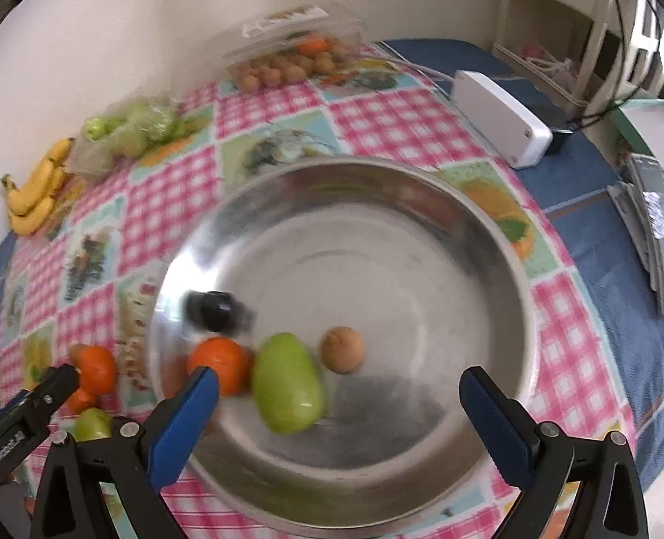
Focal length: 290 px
Comparing the kiwi at <342, 350> with the metal bowl at <432, 228>, the nearer to the camera is the kiwi.
Weighing the point at <537, 235> against the green mango at <287, 383> for camera distance, the nearer is the green mango at <287, 383>.
Between the dark plum at <217, 311> and the orange at <222, 363>, the one that comes first in depth is the orange.
Of the point at <175, 212> and the point at <376, 65>, the camera is farther from the point at <376, 65>.
Looking through the camera, the point at <466, 233> is about 168 mm away.
Between the point at <562, 389> and the point at <198, 100>, the one more in the foreground is the point at <562, 389>.
From the lens, the point at <578, 309> is about 153 mm away.
